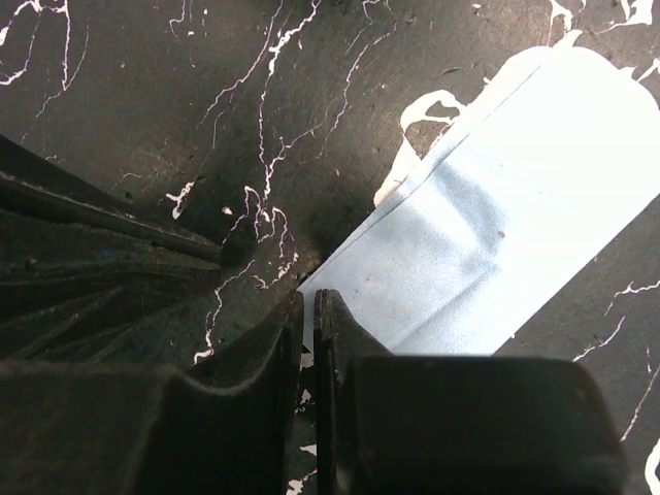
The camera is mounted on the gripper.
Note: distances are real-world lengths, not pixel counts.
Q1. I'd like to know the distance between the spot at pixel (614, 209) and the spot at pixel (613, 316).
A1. That's roughly 3.7 cm.

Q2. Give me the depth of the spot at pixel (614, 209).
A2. The depth is 13.5 cm.

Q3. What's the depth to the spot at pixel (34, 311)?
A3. About 8.9 cm from the camera.

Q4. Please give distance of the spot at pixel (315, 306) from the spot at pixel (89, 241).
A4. Best guess: 8.4 cm.

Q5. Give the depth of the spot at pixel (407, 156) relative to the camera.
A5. 14.3 cm from the camera.

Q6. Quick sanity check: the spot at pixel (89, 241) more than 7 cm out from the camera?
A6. Yes

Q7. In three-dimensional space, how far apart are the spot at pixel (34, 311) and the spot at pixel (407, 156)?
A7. Looks like 11.7 cm.

